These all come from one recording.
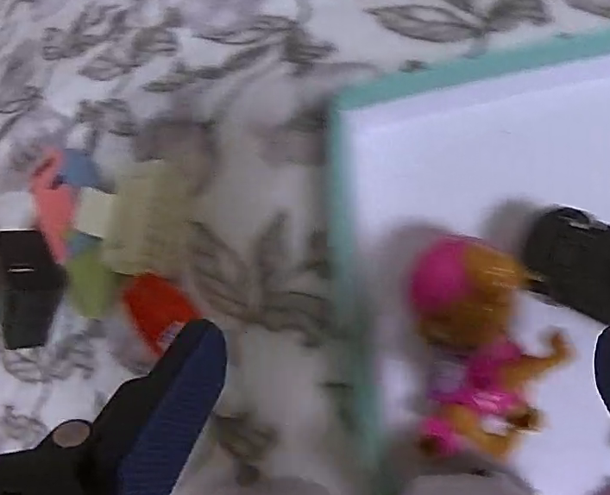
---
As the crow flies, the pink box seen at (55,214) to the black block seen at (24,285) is 5.1 cm.
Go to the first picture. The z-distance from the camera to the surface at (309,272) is 22.9 cm.
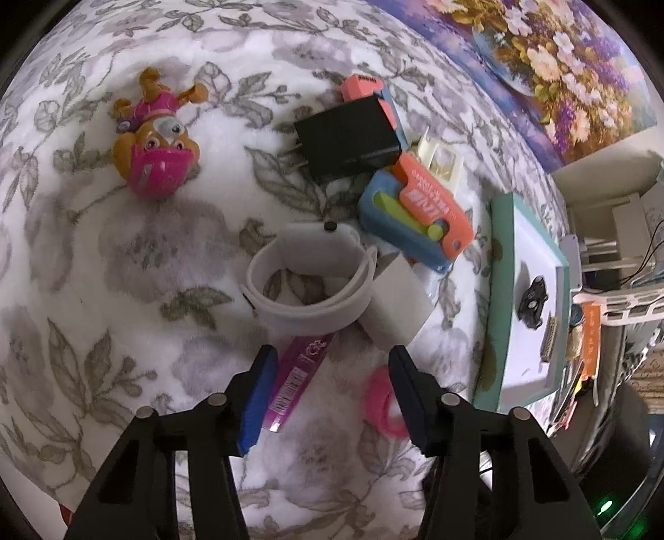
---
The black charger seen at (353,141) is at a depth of 11.9 cm.
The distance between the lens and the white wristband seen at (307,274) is 13.3 cm.
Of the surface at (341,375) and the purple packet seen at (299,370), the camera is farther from the surface at (341,375).
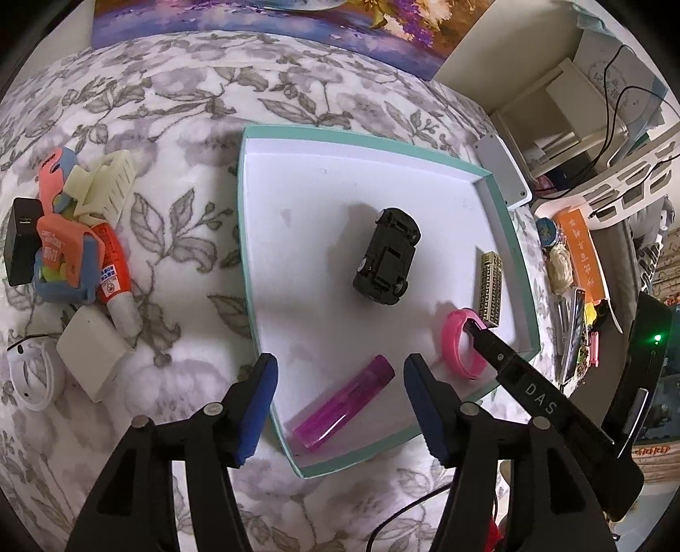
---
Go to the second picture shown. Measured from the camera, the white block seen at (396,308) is 12.8 cm away.
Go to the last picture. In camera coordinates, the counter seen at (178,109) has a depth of 15.8 cm.
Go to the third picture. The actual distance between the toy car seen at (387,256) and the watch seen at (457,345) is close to 9.6 cm.
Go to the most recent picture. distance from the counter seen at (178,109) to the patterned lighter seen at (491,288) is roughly 34.5 cm
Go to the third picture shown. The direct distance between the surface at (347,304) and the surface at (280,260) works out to 5.5 cm.
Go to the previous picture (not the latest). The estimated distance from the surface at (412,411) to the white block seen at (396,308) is 5.8 cm.
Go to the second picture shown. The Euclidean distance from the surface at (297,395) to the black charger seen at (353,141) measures 13.5 cm.
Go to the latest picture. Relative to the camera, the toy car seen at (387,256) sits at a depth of 17.1 cm.
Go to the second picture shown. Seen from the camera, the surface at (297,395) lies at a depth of 12.1 cm.
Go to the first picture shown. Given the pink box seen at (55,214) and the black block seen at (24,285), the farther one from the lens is the pink box.
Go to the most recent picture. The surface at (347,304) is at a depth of 18.2 cm.
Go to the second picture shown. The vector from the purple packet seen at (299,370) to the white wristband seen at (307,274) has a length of 5.0 cm.
